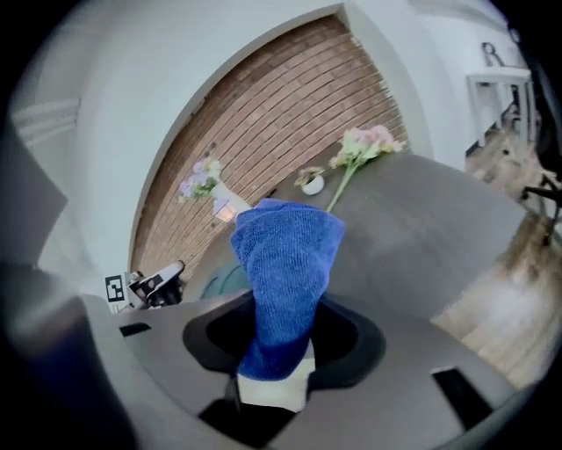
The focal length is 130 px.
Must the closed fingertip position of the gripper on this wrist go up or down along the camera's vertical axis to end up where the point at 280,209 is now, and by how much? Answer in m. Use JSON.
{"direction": "up", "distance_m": 0.065}

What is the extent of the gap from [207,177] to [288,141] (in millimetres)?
472

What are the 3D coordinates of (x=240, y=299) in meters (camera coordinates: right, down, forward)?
(-0.027, 0.044, 0.072)

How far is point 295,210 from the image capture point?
0.299 feet

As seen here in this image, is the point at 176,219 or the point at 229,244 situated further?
the point at 176,219

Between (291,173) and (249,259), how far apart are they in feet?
2.47

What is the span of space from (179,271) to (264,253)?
0.28 meters

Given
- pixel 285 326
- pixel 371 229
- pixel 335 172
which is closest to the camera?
pixel 285 326

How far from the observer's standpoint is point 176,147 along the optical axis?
0.63 m

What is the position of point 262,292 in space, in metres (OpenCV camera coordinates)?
(-0.013, 0.040, 0.075)

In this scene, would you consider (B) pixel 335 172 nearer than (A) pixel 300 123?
Yes

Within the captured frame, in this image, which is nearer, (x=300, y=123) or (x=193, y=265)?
(x=300, y=123)

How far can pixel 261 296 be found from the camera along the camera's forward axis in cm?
7.4

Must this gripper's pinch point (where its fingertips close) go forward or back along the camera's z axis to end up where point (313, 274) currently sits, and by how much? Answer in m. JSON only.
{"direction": "back", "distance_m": 0.029}

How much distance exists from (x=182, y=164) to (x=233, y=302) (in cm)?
100.9

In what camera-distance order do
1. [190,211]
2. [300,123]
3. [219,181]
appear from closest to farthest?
1. [219,181]
2. [300,123]
3. [190,211]

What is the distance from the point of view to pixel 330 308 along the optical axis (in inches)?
2.53

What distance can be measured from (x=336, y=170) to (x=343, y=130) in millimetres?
440

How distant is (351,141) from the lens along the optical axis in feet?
1.02

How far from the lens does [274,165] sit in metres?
0.73

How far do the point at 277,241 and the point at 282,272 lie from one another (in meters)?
0.02

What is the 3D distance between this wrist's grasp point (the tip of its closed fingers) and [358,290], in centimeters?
11.1

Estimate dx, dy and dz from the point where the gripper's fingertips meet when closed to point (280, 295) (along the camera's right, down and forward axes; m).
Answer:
(0.004, -0.012, -0.034)

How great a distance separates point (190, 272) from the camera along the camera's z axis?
131.5 cm

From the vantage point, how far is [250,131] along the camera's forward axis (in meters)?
0.62

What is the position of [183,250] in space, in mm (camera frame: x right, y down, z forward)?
(-1004, 241, 1121)

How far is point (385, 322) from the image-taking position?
10.2 cm
